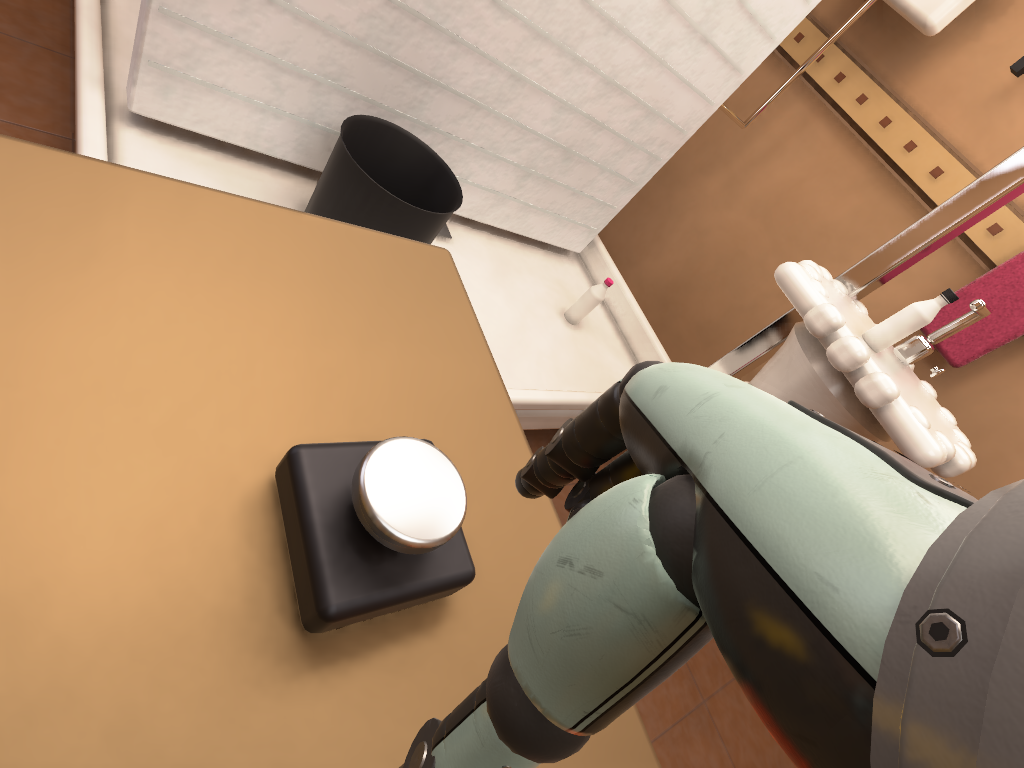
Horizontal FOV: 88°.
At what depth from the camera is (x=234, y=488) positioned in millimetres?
299

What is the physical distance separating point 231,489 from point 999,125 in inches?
97.07

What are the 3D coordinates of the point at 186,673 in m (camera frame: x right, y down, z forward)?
(-0.148, 0.131, 0.241)

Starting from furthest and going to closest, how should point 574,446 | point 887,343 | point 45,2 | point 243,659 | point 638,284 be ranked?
point 638,284 > point 45,2 > point 887,343 > point 243,659 > point 574,446

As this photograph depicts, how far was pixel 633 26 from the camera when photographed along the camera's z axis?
147.6 centimetres

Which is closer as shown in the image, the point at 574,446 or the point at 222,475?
the point at 574,446

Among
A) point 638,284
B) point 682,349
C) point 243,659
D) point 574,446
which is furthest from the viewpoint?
point 638,284

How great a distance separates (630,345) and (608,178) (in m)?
0.644

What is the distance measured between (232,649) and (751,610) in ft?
0.894

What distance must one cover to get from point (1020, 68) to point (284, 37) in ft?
7.045

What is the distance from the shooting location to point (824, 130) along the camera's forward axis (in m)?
2.141

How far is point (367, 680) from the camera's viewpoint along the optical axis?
0.935 ft

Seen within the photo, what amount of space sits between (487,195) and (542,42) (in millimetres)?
507

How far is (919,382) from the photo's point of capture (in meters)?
1.496

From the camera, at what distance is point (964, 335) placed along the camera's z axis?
5.657 feet

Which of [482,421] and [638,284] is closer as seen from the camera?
[482,421]

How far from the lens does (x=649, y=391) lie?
0.116 meters

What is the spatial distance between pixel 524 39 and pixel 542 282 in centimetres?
82.9

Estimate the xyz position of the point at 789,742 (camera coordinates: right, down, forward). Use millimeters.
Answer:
(32, 41, 60)

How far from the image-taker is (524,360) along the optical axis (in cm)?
167.8

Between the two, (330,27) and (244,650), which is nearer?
(244,650)

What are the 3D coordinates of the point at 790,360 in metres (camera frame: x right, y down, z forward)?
(0.757, -0.064, 1.444)

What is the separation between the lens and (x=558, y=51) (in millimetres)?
1460
